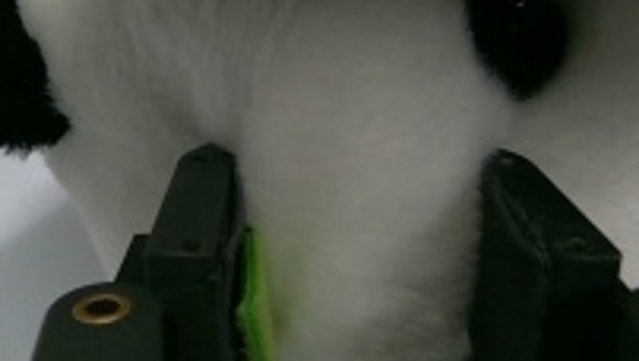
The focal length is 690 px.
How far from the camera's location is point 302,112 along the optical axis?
92 millimetres

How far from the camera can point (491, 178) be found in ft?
0.30

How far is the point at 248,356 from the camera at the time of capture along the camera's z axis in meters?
0.09

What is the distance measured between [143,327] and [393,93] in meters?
0.05

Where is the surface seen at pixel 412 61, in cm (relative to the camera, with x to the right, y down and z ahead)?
(1.3, -1.7, 10.1)

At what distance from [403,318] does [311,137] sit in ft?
0.09

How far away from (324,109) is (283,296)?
0.03m

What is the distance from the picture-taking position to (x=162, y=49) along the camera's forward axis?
0.316 feet

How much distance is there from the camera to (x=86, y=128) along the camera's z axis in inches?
4.49

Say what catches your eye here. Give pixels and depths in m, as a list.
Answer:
- panda toy (365,99): 0.094 m

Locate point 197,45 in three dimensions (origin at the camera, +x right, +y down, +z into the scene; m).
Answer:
(-0.017, -0.019, 0.094)

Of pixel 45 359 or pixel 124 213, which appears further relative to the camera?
pixel 124 213

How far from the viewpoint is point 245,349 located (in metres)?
0.09

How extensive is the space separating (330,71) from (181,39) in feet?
0.07

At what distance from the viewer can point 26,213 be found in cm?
17.3

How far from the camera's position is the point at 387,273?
92mm

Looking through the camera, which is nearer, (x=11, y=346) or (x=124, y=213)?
(x=124, y=213)

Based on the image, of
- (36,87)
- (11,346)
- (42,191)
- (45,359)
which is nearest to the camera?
(45,359)
